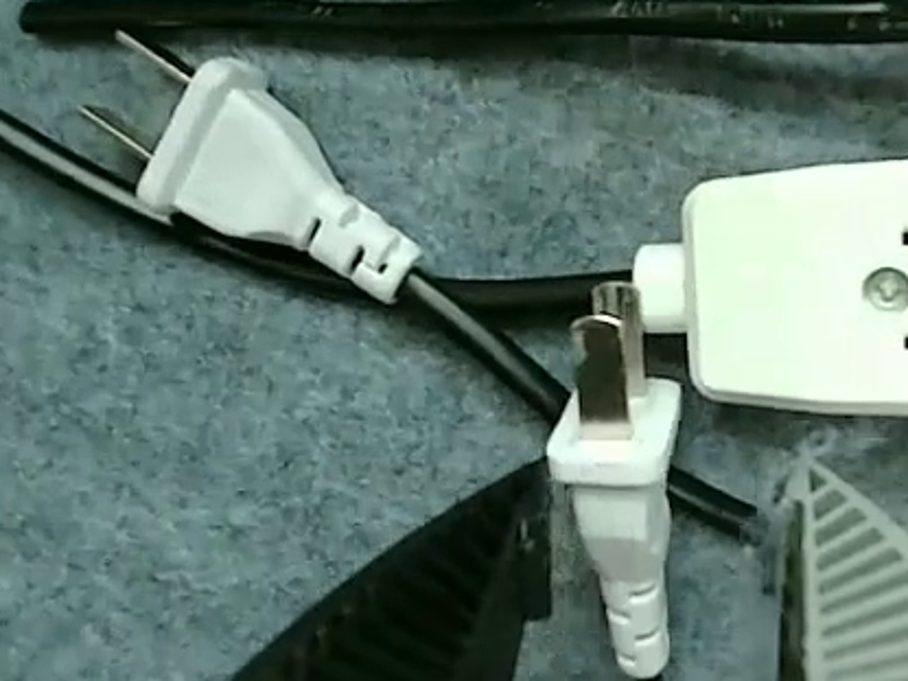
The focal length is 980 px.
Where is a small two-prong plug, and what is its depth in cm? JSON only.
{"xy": [611, 443], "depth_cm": 12.0}
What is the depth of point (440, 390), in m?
0.152
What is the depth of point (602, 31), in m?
0.135
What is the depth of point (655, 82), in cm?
13.9
